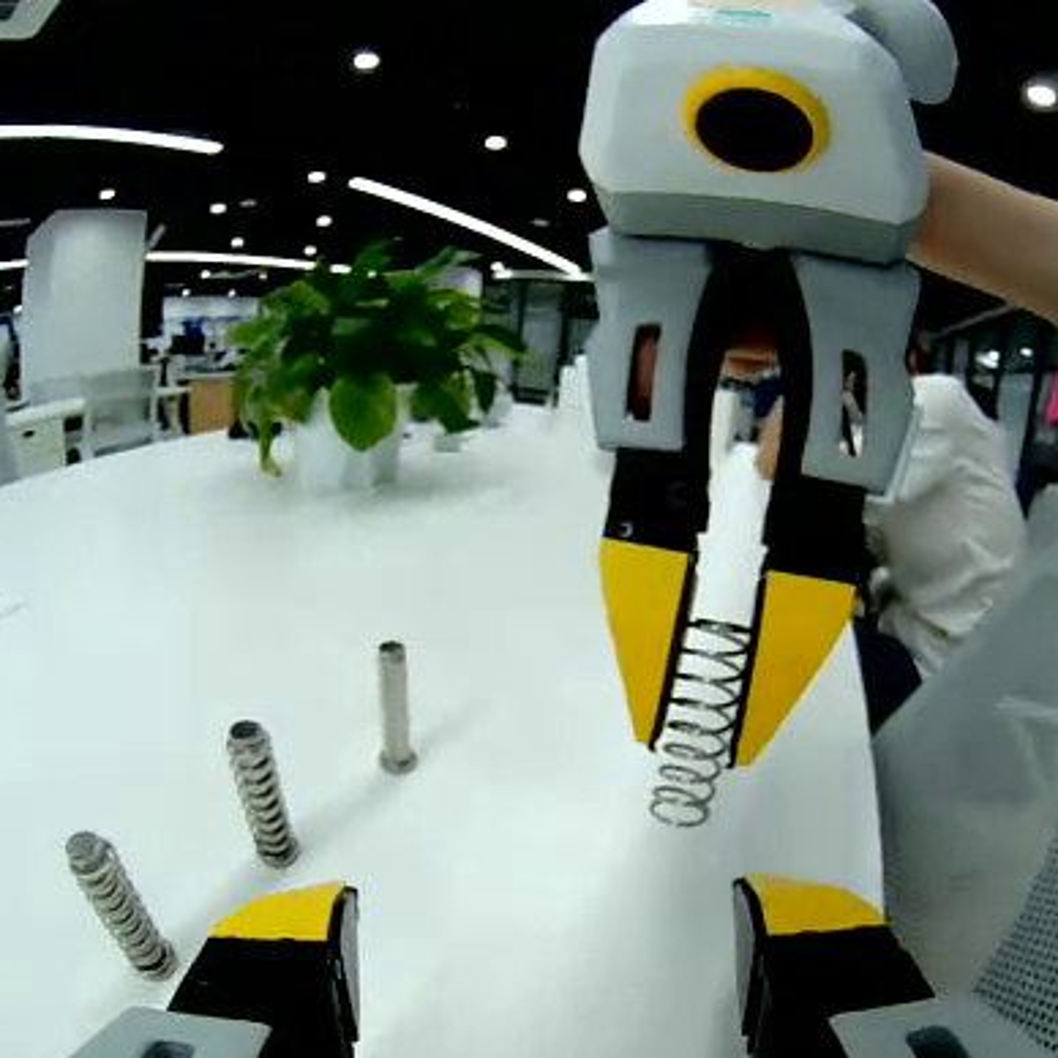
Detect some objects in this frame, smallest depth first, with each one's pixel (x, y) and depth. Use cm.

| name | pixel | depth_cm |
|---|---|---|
| metal pin | [399, 756] | 24.4 |
| green potted plant | [339, 358] | 54.4 |
| gray mesh chair | [118, 404] | 215.1 |

